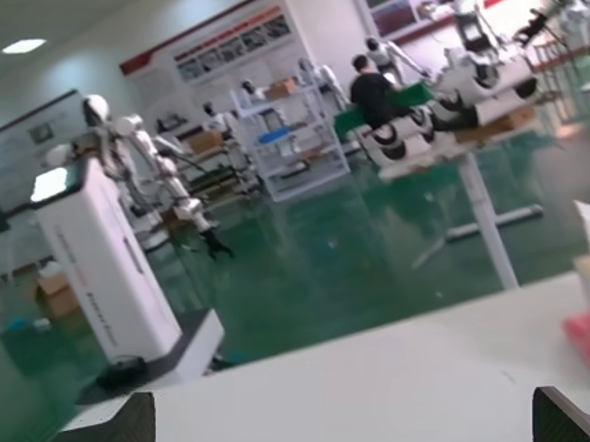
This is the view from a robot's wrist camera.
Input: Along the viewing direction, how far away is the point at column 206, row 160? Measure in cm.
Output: 594.5
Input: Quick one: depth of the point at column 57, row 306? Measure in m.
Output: 4.720
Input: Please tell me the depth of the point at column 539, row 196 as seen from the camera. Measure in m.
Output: 2.650
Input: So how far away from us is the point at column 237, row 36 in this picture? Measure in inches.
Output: 250.6
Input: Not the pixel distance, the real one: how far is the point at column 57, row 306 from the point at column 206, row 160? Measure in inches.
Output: 83.4
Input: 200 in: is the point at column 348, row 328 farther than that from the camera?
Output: No
